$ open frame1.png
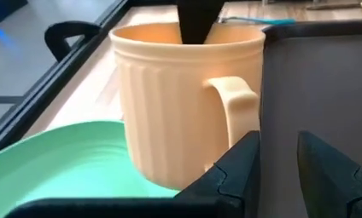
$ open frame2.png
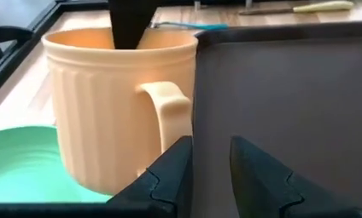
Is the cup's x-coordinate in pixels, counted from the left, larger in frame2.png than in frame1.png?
no
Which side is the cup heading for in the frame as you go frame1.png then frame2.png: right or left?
left
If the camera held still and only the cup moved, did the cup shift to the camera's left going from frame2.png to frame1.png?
no
